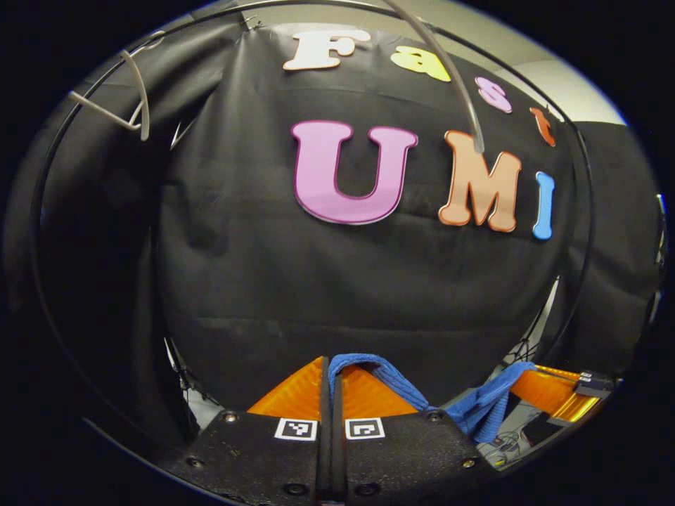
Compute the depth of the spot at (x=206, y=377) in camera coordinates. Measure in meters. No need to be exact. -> 0.49 m
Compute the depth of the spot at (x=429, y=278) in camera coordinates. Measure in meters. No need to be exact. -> 0.53 m
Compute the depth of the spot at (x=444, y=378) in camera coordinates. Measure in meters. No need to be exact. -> 0.59 m
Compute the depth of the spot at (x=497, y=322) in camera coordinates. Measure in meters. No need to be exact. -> 0.55 m
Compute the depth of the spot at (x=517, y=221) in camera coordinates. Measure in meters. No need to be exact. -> 0.53 m
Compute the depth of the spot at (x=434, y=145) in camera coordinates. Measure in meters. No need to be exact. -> 0.49 m
